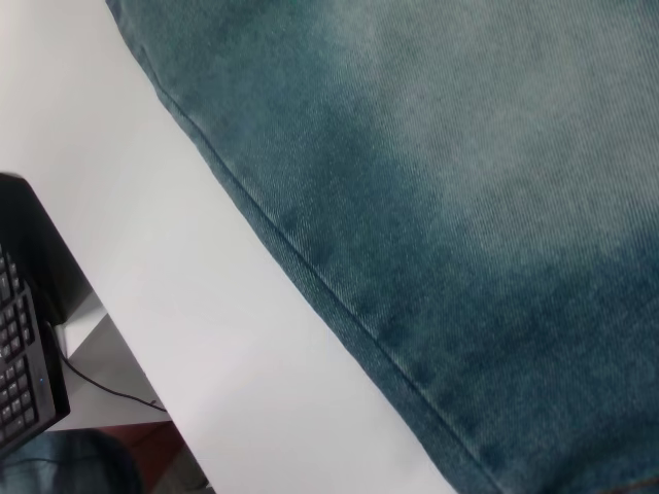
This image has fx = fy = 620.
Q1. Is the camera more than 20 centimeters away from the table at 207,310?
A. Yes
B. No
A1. A

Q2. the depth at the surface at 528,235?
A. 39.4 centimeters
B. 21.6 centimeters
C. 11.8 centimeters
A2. B

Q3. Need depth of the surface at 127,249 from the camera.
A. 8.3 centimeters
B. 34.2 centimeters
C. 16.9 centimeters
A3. B

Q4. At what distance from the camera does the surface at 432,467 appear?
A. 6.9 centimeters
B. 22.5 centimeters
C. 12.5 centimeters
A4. B

